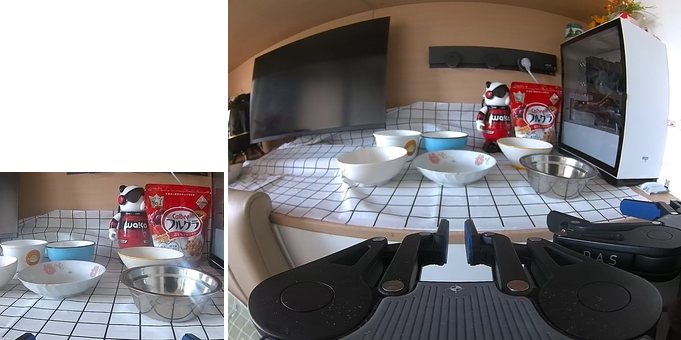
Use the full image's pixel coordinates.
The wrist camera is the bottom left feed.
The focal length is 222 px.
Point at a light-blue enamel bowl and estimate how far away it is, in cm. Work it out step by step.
Location: (69, 250)
Endpoints: (46, 250), (94, 250)
Apparent span = 94 - 46 = 48 px
Real span ~ 12.8 cm
Depth = focal length * real span / apparent span = 222 * 12.8 / 48 = 59.2 cm
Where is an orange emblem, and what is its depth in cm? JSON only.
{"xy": [33, 257], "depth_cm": 58.0}
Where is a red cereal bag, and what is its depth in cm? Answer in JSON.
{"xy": [177, 221], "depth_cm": 60.5}
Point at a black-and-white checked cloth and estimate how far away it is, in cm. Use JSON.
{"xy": [92, 319], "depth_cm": 33.2}
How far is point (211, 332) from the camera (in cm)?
28.1
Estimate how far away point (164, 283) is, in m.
0.39
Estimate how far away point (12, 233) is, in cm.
67.4
